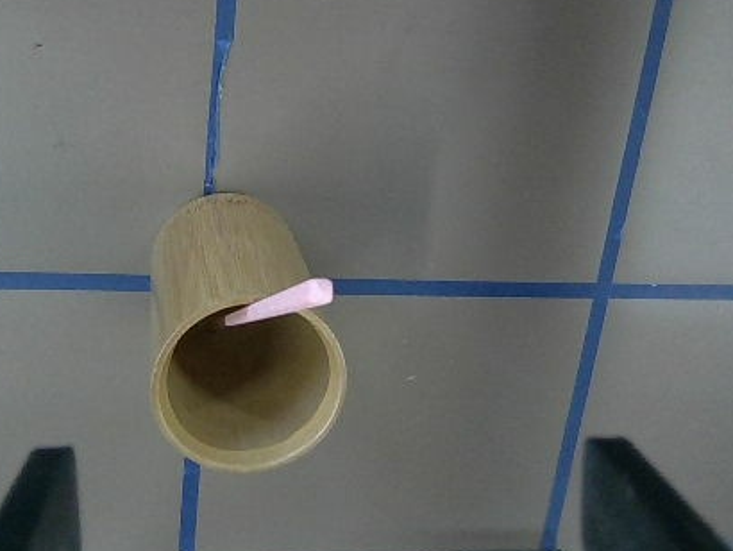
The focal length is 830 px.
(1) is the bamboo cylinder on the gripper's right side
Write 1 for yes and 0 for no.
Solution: 0
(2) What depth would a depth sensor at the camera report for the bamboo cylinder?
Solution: 16.9 inches
